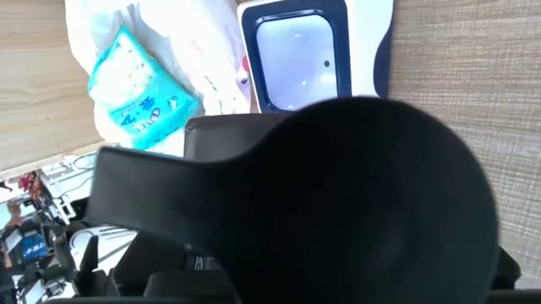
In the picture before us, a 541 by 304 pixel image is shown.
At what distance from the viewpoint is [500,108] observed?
17.7cm

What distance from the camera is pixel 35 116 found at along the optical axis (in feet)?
1.870

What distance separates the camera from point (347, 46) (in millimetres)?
166

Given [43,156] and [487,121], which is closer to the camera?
[487,121]

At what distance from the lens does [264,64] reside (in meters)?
0.215

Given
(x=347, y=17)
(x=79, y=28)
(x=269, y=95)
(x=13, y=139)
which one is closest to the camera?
(x=347, y=17)

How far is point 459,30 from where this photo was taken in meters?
0.178

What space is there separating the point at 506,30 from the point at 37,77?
72.5 cm

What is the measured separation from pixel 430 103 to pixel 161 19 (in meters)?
0.227

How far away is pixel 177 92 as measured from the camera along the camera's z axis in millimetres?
380

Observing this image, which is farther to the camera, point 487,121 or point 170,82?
point 170,82

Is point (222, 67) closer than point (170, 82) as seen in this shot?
Yes

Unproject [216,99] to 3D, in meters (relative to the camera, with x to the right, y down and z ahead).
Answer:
(-0.051, -0.052, 0.273)

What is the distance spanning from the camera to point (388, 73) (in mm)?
210

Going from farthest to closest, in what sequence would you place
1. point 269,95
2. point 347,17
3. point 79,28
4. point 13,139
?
point 13,139 > point 79,28 > point 269,95 > point 347,17

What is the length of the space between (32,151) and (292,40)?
0.650 m

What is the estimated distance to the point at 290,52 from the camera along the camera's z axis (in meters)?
0.200

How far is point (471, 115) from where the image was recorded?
0.189m

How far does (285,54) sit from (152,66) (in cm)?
27.3

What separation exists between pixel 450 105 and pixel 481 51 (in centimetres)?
3.8

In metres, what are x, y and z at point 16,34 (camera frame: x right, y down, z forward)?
(-0.470, -0.221, 0.514)

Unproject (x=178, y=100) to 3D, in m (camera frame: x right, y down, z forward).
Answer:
(-0.123, -0.071, 0.378)

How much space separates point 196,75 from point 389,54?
0.163m
